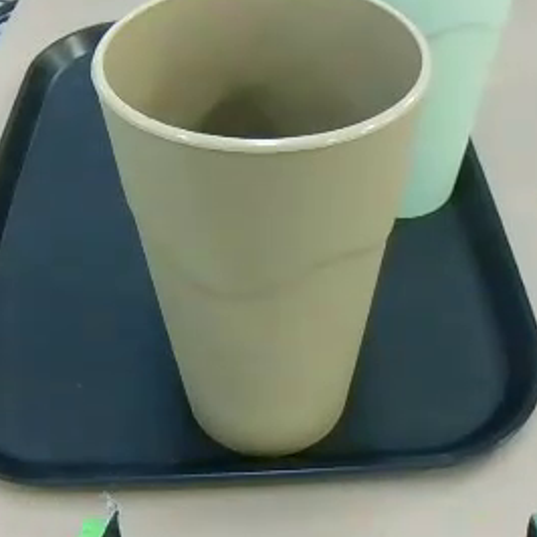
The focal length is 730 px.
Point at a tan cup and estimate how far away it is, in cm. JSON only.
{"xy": [261, 99], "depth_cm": 22.7}
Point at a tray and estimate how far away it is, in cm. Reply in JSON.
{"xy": [55, 388], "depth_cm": 29.3}
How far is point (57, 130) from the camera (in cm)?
40.2
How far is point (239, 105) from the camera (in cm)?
22.8
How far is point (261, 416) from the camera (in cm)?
25.3
